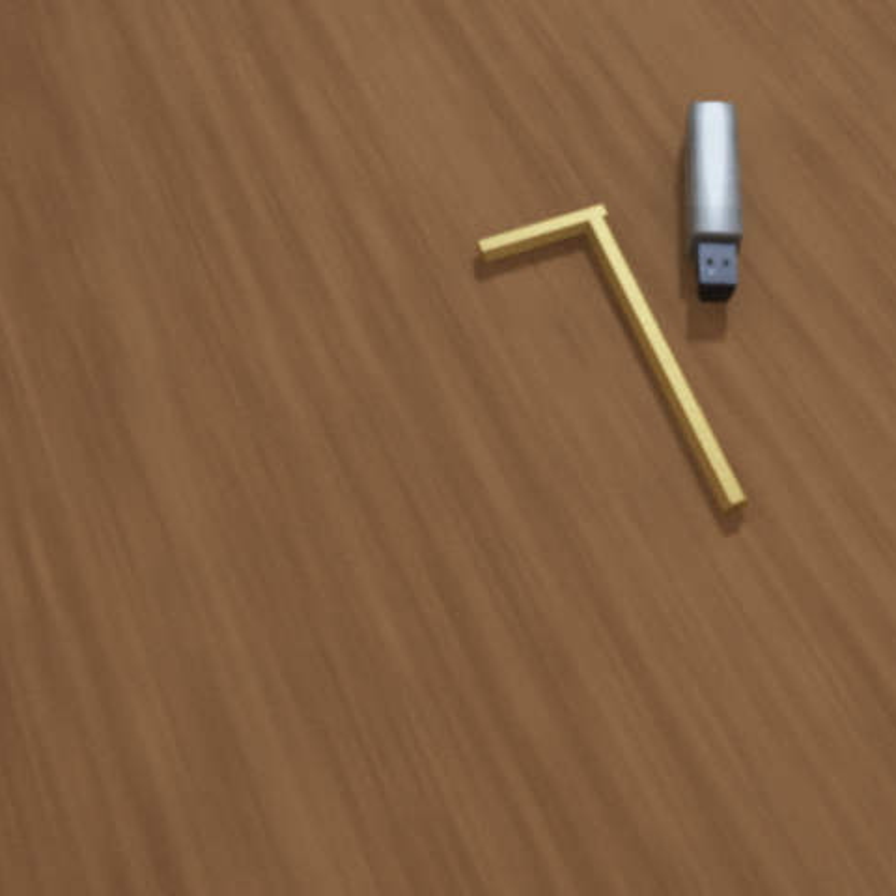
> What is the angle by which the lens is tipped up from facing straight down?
28°
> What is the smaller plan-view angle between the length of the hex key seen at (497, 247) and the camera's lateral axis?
71°
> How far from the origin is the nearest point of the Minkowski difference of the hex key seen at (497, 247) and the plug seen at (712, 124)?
0.010 m
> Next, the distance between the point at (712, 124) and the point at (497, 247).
0.059 m
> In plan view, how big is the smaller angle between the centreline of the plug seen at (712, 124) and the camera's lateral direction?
86°
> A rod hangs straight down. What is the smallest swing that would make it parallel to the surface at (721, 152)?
90°
